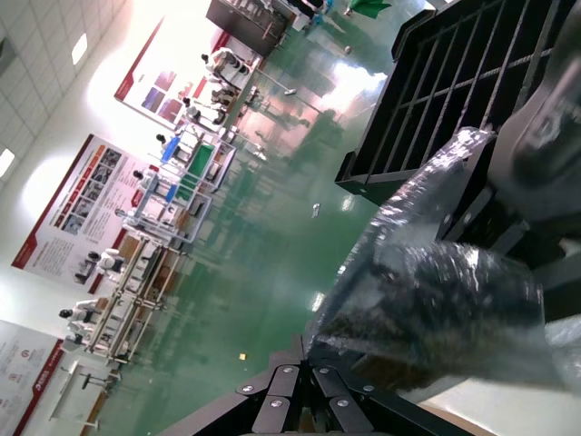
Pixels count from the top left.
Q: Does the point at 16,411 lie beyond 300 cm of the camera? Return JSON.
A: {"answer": true}
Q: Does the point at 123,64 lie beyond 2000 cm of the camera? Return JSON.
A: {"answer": false}
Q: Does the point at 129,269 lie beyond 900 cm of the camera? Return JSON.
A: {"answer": false}
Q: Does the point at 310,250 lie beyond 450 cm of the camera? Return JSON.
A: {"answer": false}
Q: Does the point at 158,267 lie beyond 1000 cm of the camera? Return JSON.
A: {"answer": false}
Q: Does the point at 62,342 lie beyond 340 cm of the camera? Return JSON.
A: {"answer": true}
